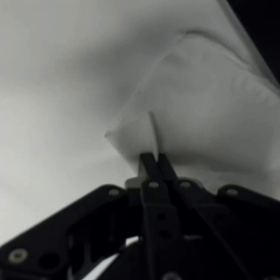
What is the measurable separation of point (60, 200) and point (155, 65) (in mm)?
107

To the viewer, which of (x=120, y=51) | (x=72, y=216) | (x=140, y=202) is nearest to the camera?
(x=72, y=216)

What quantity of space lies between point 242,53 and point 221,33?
0.017 meters

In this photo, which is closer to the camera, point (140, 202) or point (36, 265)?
point (36, 265)

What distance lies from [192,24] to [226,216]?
10.8cm

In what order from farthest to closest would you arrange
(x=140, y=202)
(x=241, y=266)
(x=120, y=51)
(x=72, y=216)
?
1. (x=120, y=51)
2. (x=140, y=202)
3. (x=72, y=216)
4. (x=241, y=266)

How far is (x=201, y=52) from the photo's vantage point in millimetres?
166

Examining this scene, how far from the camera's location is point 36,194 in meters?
0.185

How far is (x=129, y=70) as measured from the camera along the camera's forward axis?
6.58 inches

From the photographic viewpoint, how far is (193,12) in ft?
0.528

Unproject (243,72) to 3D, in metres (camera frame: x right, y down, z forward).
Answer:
(0.057, -0.038, 0.169)

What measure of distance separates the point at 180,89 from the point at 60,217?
0.341 feet

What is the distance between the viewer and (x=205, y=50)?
0.166m

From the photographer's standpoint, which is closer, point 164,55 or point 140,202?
point 140,202

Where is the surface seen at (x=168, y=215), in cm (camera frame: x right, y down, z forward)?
(0.9, 2.6, 10.0)

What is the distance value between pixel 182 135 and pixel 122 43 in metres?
0.064

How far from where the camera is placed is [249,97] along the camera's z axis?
6.78 inches

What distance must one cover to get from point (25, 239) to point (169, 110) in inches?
4.39

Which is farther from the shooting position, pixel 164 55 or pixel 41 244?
pixel 164 55

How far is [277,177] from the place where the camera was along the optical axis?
7.12 inches

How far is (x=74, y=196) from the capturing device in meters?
0.188

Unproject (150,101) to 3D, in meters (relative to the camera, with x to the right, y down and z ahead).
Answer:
(0.006, -0.023, 0.171)

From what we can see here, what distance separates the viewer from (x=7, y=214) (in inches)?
7.41
